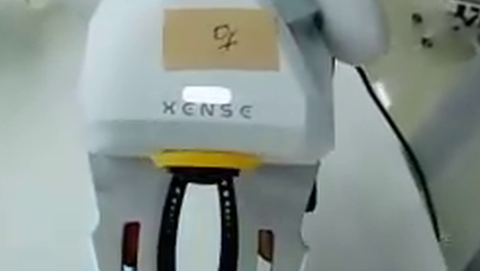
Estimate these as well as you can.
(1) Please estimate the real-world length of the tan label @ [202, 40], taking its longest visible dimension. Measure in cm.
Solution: 2.5 cm.
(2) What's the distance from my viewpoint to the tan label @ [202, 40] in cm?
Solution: 8.7 cm.
